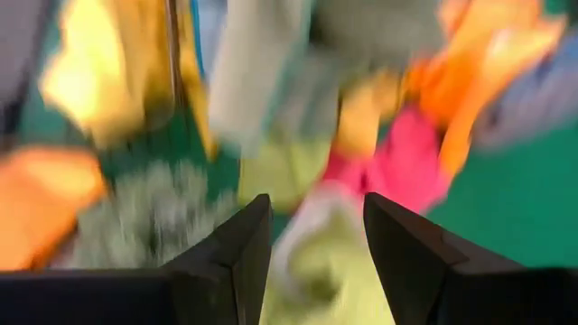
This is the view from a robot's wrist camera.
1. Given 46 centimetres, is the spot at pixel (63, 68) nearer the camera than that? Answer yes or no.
yes
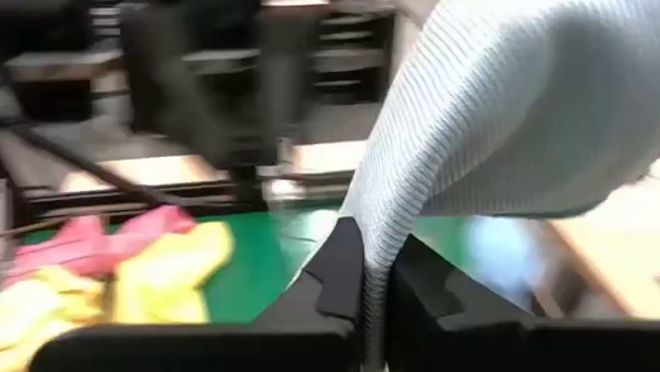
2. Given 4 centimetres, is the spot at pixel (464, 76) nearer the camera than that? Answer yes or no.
no
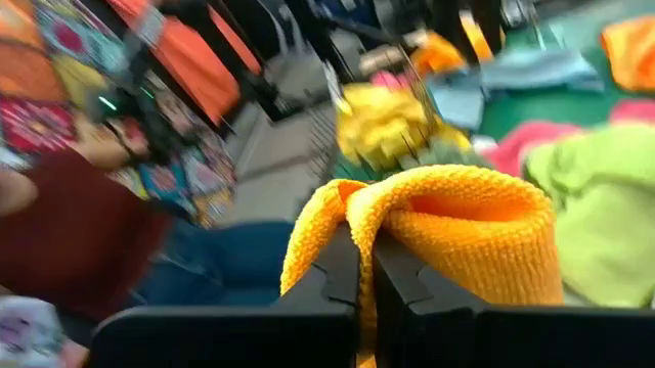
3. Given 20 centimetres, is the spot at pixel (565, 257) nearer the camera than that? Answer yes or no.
no
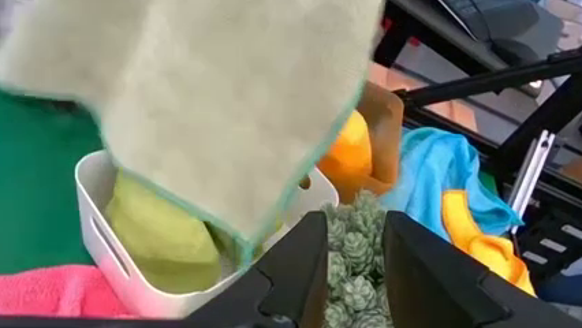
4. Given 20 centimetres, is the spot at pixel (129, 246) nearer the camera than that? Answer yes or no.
no
